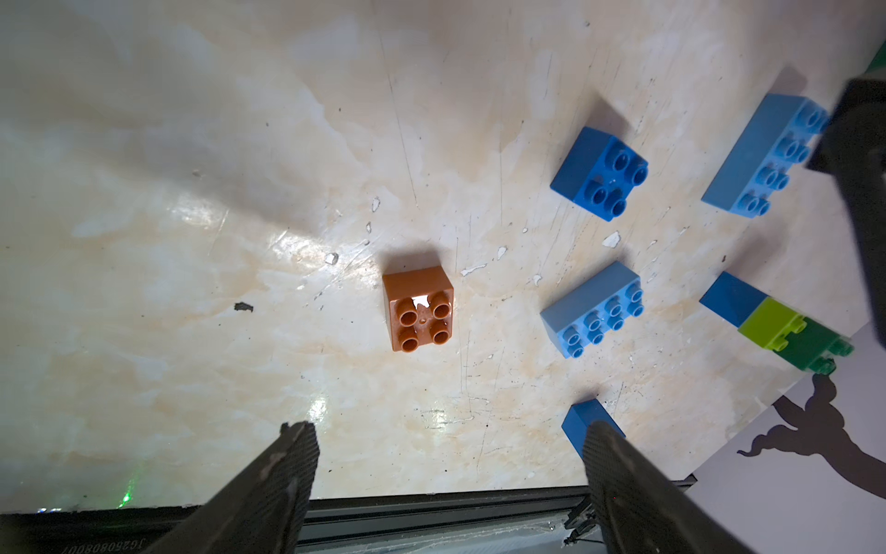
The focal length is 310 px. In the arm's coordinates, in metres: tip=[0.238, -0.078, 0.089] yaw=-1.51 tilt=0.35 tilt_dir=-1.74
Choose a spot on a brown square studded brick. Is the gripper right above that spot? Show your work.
Brown square studded brick: at (420, 297)
Going straight down, the gripper lands at: (404, 320)
Error right in the image ≈ 0.008 m
Error up in the image ≈ 0.007 m
Image right, in the arm's axes = (cos(yaw), sin(yaw)) = (cos(-1.51), sin(-1.51)) = (0.061, -0.998)
Image up, in the arm's axes = (-sin(yaw), cos(yaw)) = (0.998, 0.061)
Move = error right * image right + error up * image up = 0.008 * (0.061, -0.998) + 0.007 * (0.998, 0.061) = (0.007, -0.008) m
Goal = tip + move = (0.238, -0.078) + (0.007, -0.008) = (0.245, -0.086) m
Length of the move = sqrt(0.007^2 + (-0.008)^2) = 0.011 m
Lined up (within 0.02 m)? 0.011 < 0.02, so yes
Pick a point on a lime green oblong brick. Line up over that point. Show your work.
Lime green oblong brick: at (773, 320)
Going straight down, the gripper lands at: (404, 320)
Error right in the image ≈ 0.260 m
Error up in the image ≈ -0.055 m
Image right, in the arm's axes = (cos(yaw), sin(yaw)) = (cos(-1.51), sin(-1.51)) = (0.061, -0.998)
Image up, in the arm's axes = (-sin(yaw), cos(yaw)) = (0.998, 0.061)
Move = error right * image right + error up * image up = 0.260 * (0.061, -0.998) + (-0.055) * (0.998, 0.061) = (-0.039, -0.263) m
Goal = tip + move = (0.238, -0.078) + (-0.039, -0.263) = (0.199, -0.341) m
Length of the move = sqrt((-0.039)^2 + (-0.263)^2) = 0.266 m
Lined up already (within 0.02 m)? 0.266 >= 0.02, so no
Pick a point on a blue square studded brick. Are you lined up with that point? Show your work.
Blue square studded brick: at (601, 171)
Going straight down, the gripper lands at: (404, 320)
Error right in the image ≈ 0.096 m
Error up in the image ≈ 0.052 m
Image right, in the arm's axes = (cos(yaw), sin(yaw)) = (cos(-1.51), sin(-1.51)) = (0.061, -0.998)
Image up, in the arm's axes = (-sin(yaw), cos(yaw)) = (0.998, 0.061)
Move = error right * image right + error up * image up = 0.096 * (0.061, -0.998) + 0.052 * (0.998, 0.061) = (0.058, -0.093) m
Goal = tip + move = (0.238, -0.078) + (0.058, -0.093) = (0.296, -0.171) m
Length of the move = sqrt(0.058^2 + (-0.093)^2) = 0.110 m
Lined up (within 0.02 m)? 0.110 >= 0.02, so no
